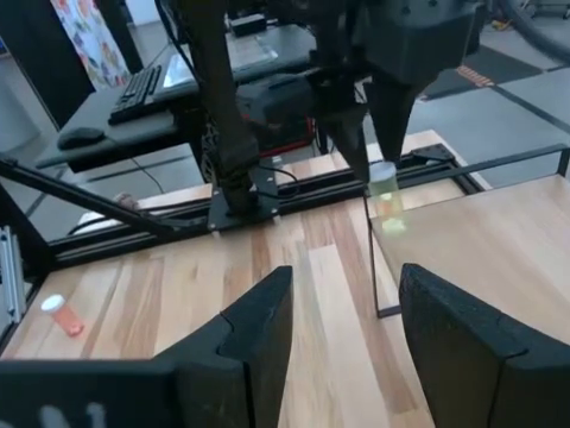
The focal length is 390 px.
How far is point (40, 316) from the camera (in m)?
0.58
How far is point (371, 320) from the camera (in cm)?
46.6
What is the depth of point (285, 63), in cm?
90.5
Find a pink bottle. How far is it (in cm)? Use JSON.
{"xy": [54, 307], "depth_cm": 50.3}
